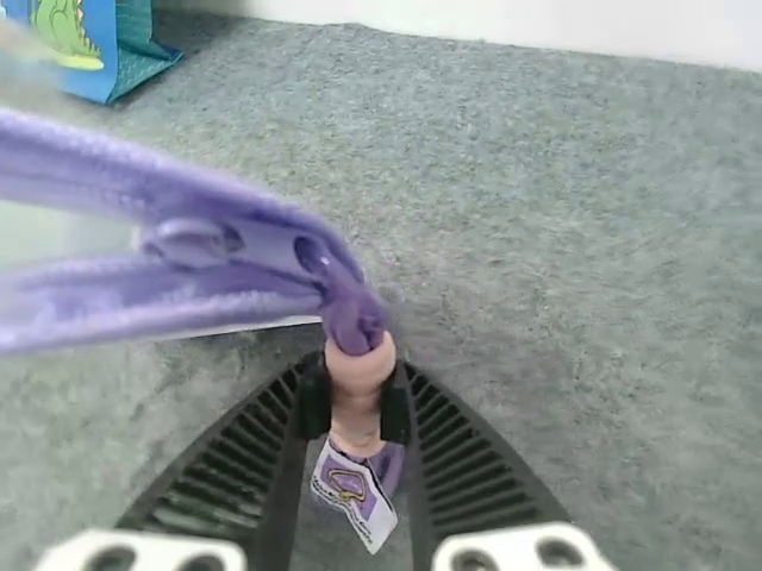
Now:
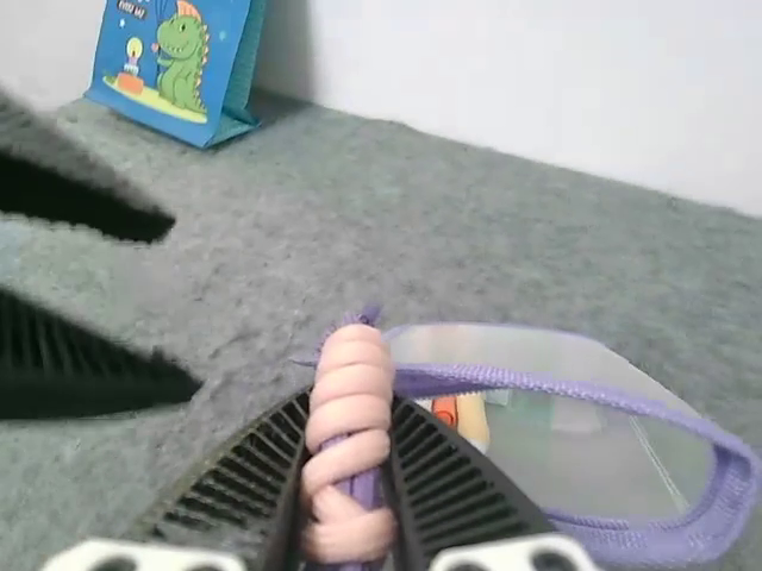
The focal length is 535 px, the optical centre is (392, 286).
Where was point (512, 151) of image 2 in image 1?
[514, 41]
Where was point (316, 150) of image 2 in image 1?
[254, 82]
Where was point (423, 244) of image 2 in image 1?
[409, 198]
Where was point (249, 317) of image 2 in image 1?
[180, 348]
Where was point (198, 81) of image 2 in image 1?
[79, 14]
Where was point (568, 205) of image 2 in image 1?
[603, 108]
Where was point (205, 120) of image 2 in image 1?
[101, 65]
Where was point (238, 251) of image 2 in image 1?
hidden
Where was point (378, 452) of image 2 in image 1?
moved
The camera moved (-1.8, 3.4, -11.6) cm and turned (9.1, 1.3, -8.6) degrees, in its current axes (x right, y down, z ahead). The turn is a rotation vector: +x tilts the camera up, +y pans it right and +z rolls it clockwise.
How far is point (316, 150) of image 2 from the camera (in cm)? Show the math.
Match in image 1: (254, 82)
Lens distortion: small
Without the rotation = (254, 82) rotated by (-9.1, -1.3, 8.6) degrees = (273, 155)
Shift in x = 273 − 316 = -43 px
Pixels from centre = 273 − 392 = -119 px
Depth = (focal length × move right − pixels from centre × move ahead) / shift = (535 × (-1.8) − (-119) × (-11.6)) / (-43) = (-963 − 1380.4) / (-43) = -2343.4 / (-43) = 54.5 cm
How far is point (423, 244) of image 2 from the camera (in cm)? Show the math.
Match in image 1: (409, 198)
Lens distortion: small
Without the rotation = (409, 198) rotated by (-9.1, -1.3, 8.6) degrees = (403, 286)
Shift in y = 286 − 244 = 42 px
Pixels from centre = 286 − 286 = 0 px
Depth = (focal length × move down − pixels from centre × move ahead) / shift = (535 × 3.4 − 0 × (-11.6)) / 42 = (1819 − 0) / 42 = 1819 / 42 = 43.3 cm
